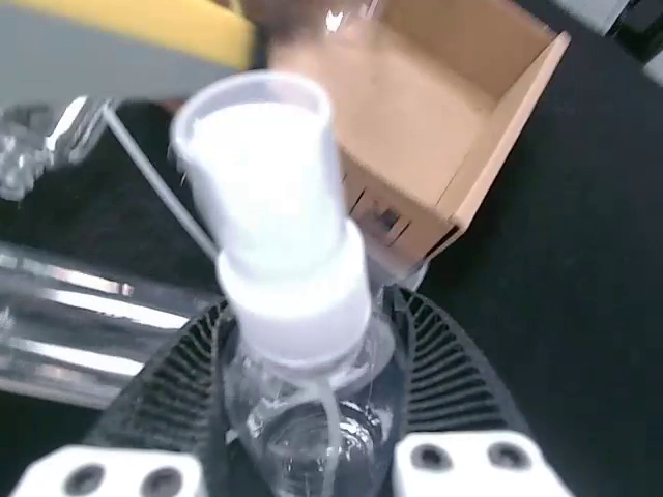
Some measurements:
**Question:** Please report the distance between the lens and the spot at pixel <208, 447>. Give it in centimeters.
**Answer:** 8 cm.

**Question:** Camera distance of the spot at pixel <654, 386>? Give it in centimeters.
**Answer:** 23 cm.

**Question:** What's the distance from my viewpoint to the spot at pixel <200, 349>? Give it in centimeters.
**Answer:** 11 cm.

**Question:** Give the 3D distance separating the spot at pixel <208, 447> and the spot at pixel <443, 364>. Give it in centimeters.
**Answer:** 5 cm.

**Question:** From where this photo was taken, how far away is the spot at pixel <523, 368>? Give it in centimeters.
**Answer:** 21 cm.

